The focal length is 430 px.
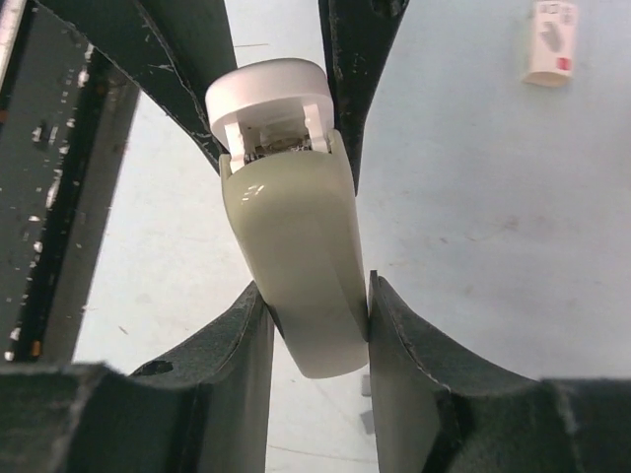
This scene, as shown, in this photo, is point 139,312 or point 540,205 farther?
point 540,205

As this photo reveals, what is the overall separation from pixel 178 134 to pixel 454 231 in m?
0.196

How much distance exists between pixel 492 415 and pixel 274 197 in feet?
0.186

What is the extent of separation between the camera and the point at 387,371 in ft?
0.319

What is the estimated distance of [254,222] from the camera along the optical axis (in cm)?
9.0

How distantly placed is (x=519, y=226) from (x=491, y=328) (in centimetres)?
7.5

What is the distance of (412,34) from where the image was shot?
11.88 inches

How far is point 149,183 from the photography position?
0.905 ft

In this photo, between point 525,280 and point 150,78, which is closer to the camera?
point 150,78

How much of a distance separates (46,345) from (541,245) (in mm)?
335

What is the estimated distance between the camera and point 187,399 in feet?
0.163

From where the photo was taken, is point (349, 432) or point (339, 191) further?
point (349, 432)

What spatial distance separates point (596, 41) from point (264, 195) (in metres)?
0.351

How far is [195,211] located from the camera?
277mm

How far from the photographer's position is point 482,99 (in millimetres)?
303

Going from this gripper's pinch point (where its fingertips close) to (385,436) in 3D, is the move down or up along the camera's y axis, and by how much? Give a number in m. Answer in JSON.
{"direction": "down", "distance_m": 0.032}

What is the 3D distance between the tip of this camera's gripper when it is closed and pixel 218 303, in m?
0.142

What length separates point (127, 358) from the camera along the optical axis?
0.872 ft

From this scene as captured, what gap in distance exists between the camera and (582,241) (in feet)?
0.989

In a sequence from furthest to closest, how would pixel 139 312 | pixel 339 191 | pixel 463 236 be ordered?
pixel 463 236 > pixel 139 312 > pixel 339 191

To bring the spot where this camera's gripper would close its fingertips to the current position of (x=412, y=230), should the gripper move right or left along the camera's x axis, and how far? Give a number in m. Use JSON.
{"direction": "right", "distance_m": 0.064}

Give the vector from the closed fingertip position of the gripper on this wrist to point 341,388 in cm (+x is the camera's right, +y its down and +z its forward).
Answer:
(1.5, 8.2, 12.7)

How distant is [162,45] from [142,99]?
0.212m

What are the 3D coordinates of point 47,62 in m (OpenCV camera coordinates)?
(-0.171, -0.111, 0.274)

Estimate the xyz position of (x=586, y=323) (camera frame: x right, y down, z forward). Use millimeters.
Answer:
(194, 62, 296)

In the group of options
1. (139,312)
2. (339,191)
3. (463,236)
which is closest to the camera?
(339,191)

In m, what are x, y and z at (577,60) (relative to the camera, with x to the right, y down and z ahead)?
(0.198, -0.133, 0.313)
